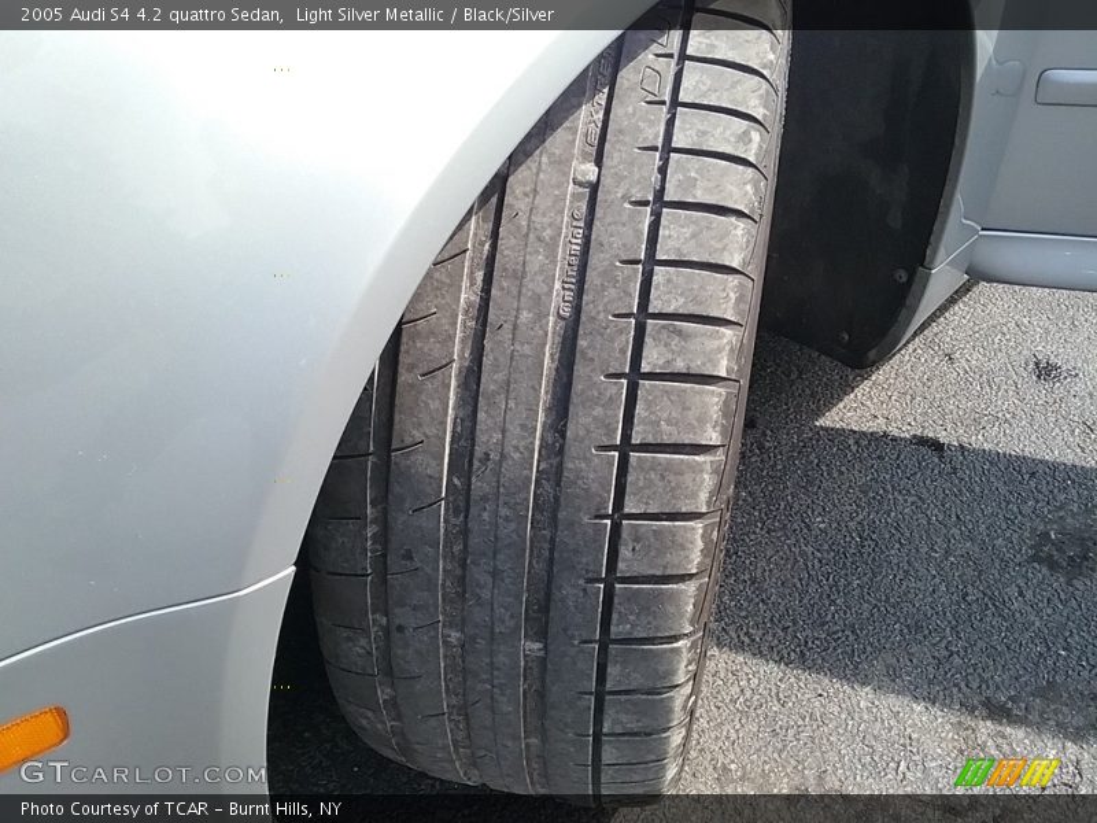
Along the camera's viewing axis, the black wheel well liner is 1.148 m out.
